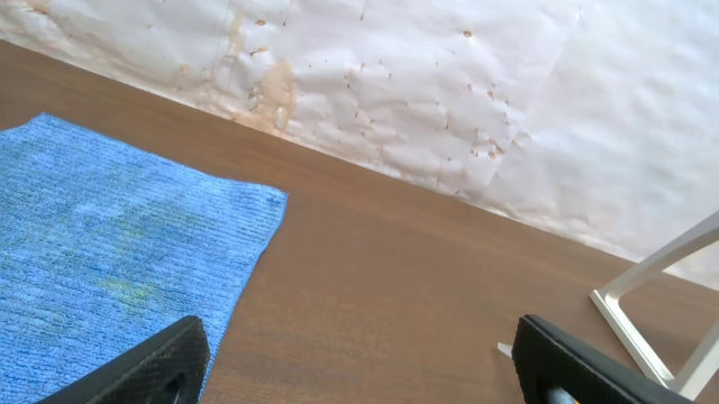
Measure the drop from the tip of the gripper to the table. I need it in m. around 0.170m
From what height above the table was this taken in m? around 0.246m
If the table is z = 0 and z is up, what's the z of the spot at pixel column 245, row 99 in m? around 0.039m
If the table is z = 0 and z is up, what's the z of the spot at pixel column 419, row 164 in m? around 0.037m
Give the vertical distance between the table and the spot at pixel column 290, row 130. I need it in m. around 0.016m
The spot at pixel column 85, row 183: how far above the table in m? around 0.000m
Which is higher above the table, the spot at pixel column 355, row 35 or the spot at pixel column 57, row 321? the spot at pixel column 355, row 35
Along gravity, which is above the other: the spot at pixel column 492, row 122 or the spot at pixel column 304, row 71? the spot at pixel column 492, row 122
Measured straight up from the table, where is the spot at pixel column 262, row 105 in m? around 0.040m
